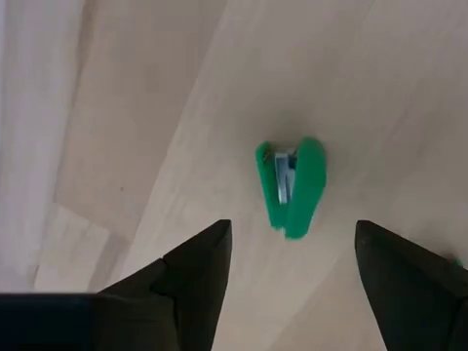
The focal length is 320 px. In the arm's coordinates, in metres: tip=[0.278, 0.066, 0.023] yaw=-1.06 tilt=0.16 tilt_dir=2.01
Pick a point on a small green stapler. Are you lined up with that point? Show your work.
Small green stapler: at (292, 185)
Going straight down, the gripper lands at: (297, 203)
Offset right in the picture ≈ -0.002 m
Offset up in the picture ≈ 0.007 m
Picture right, in the arm's axes = (cos(yaw), sin(yaw)) = (cos(-1.06), sin(-1.06)) = (0.489, -0.872)
Picture up, in the arm's axes = (-sin(yaw), cos(yaw)) = (0.872, 0.489)
Move = offset right · picture right + offset up · picture up = -0.002 · (0.489, -0.872) + 0.007 · (0.872, 0.489) = (0.005, 0.005) m
New position = tip + move = (0.278, 0.066) + (0.005, 0.005) = (0.283, 0.071) m
Distance to move = √(0.005² + 0.005²) = 0.007 m
Lined up (within 0.02 m)? 0.007 < 0.02, so yes
